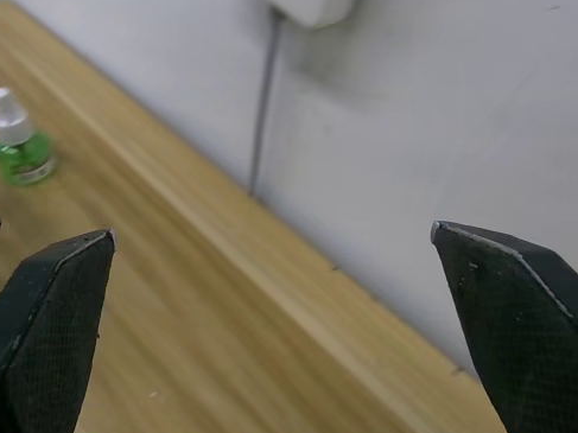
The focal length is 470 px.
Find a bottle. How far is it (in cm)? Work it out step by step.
Pixel: (21, 152)
Edges: (2, 88), (33, 183)
Apparent size = sqrt((33 - 2)^2 + (183 - 88)^2) = 100 px
True size: about 7.5 cm
Depth = focal length * true size / apparent size = 470 * 7.5 / 100 = 35.2 cm
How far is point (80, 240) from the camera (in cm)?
9.4
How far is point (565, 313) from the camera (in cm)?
6.4
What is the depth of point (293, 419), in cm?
25.5
